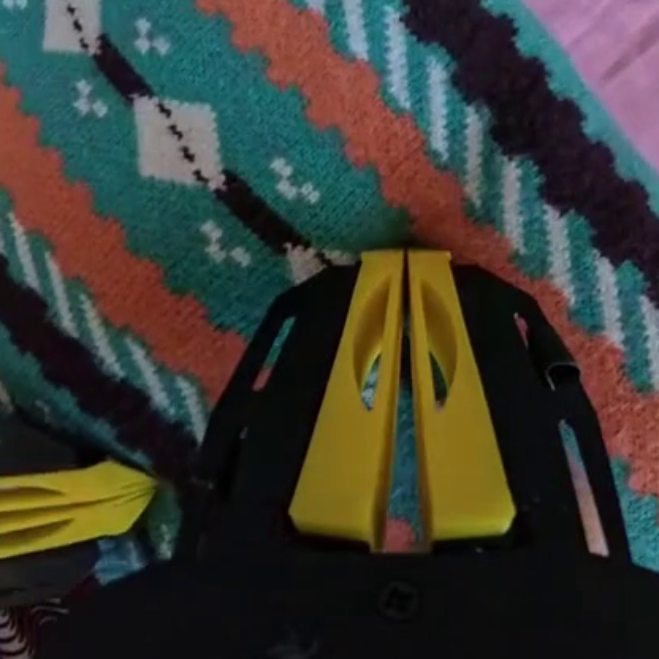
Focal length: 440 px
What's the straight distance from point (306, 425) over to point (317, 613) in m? 0.034 metres
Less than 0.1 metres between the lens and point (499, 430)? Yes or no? Yes
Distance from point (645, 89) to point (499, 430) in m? 0.238 metres
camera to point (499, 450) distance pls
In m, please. 0.069 metres
